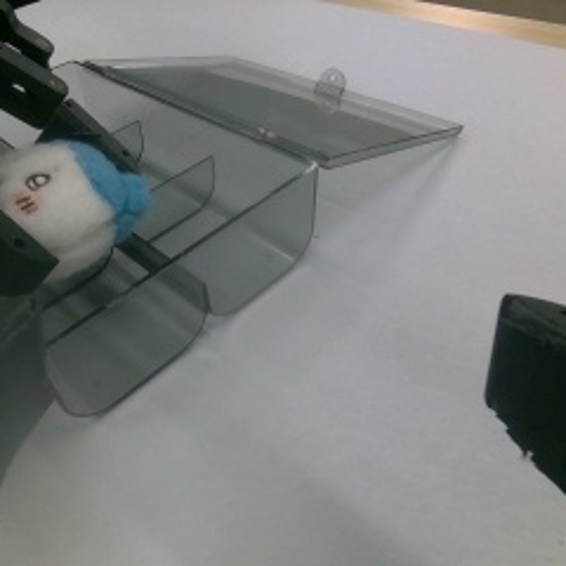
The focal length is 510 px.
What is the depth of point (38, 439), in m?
0.171
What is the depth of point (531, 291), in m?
0.193
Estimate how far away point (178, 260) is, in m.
0.159
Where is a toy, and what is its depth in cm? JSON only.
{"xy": [57, 201], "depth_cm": 14.9}
